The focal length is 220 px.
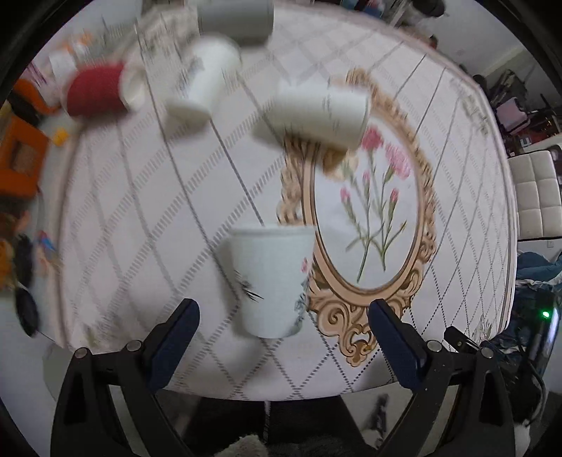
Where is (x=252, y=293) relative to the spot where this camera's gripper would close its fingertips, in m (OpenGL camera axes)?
(-0.022, -0.007, -0.027)

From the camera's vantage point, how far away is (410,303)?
229 mm

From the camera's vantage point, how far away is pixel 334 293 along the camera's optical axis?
0.711 ft

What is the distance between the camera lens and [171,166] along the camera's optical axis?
0.202m

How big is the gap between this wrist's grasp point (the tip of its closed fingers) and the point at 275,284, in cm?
2.4

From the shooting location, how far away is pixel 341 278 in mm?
218

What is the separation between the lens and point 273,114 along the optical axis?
18.7cm

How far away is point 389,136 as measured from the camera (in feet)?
0.781

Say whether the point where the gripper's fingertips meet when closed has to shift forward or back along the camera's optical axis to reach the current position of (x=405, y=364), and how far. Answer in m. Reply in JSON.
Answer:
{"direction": "back", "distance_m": 0.063}

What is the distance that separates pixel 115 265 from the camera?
18.8 cm

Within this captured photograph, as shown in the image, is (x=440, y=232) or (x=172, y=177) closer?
(x=172, y=177)

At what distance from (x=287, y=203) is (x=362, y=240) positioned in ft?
0.297

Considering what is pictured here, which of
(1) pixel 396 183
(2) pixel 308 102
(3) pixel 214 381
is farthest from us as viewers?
(1) pixel 396 183

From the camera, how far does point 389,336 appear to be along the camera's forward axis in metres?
0.086

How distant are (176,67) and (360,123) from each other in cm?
26.5

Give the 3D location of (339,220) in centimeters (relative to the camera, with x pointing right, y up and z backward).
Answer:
(6.0, 1.8, -22.1)

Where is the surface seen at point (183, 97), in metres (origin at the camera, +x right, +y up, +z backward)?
(-0.093, 0.132, -0.156)

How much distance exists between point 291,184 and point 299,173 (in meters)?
0.016

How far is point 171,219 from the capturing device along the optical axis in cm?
20.0

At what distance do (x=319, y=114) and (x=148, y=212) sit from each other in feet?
0.646

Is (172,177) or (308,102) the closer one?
(308,102)

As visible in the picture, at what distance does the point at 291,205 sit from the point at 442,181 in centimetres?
23.7

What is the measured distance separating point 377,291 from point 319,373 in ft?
0.376

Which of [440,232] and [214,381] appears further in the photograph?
[440,232]

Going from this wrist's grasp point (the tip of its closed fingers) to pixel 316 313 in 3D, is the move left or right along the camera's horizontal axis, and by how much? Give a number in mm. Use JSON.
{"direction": "right", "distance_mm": 35}

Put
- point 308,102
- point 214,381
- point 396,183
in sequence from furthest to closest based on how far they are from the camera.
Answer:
point 396,183
point 214,381
point 308,102

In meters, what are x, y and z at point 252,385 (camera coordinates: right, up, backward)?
(-0.034, -0.164, -0.199)
